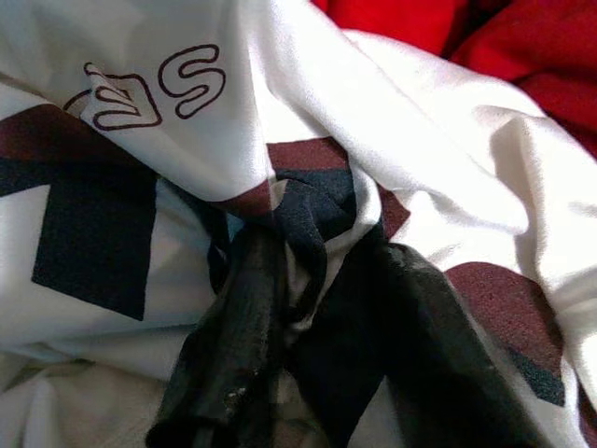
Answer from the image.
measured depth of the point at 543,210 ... 9.7cm.
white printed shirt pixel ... 373,103
